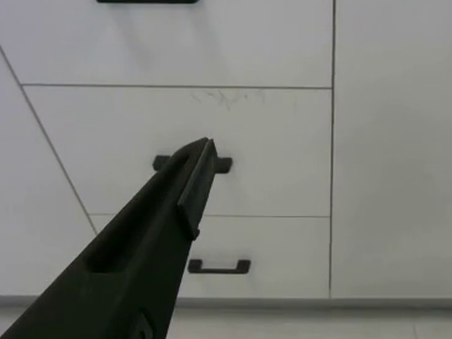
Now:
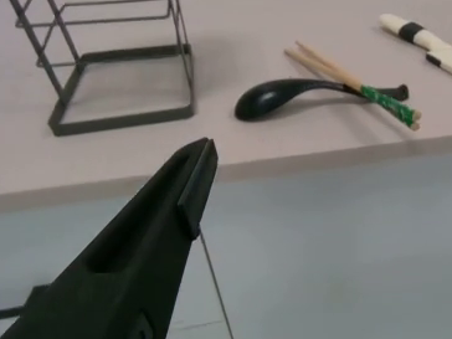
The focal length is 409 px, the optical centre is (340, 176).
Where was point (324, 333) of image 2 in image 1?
[418, 138]
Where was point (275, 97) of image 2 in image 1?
out of view
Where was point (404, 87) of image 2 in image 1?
out of view
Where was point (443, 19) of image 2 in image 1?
out of view
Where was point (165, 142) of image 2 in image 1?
out of view
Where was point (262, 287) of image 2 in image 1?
[374, 45]
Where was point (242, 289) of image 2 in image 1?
[356, 43]
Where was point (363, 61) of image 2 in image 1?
out of view
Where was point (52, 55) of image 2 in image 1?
out of view
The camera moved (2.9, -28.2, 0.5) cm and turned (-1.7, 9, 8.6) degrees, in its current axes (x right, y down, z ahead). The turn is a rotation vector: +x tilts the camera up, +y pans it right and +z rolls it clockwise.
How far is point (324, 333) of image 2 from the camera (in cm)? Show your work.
Same point in image 1: (418, 138)
Lens distortion: small
With the camera's turn undone = (418, 138) rotated by (1.7, -9, -8.6) degrees = (346, 120)
Disparity in y = 120 - 333 = -213 px
Pixels from centre = 120 - 176 = -56 px
Depth = (focal length * move down - pixels from centre * move ahead) / disparity = (409 * (-28.2) - (-56) * 0.5) / (-213) = (-11533.8 - (-28)) / (-213) = -11505.8 / (-213) = 54.0 cm
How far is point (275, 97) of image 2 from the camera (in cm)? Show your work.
Same point in image 1: out of view, so can't triangulate
Estimated depth ≈ 36.6 cm
